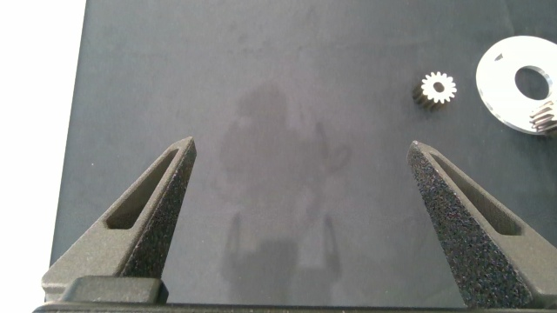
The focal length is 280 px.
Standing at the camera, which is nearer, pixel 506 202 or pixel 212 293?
pixel 212 293

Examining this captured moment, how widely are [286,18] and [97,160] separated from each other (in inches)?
11.99

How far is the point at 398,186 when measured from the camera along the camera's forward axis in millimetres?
336

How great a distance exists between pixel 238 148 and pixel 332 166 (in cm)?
11.5

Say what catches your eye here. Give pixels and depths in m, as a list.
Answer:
- disc (505, 82): 0.366 m

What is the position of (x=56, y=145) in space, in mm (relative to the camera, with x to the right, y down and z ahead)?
(-270, -13, 340)

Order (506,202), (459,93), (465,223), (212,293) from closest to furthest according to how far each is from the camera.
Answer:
(465,223) < (212,293) < (506,202) < (459,93)

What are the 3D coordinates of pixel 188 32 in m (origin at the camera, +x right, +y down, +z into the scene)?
(-0.122, -0.167, 0.380)

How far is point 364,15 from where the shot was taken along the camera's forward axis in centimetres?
39.3

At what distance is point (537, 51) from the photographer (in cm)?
37.7

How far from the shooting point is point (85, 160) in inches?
13.19

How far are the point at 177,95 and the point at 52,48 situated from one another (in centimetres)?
18.7

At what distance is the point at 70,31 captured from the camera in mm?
378

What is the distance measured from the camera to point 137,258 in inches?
2.83

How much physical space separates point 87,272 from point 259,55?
0.350m

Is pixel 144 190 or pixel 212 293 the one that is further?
pixel 212 293

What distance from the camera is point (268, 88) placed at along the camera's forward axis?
363mm

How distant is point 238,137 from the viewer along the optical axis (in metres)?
0.346
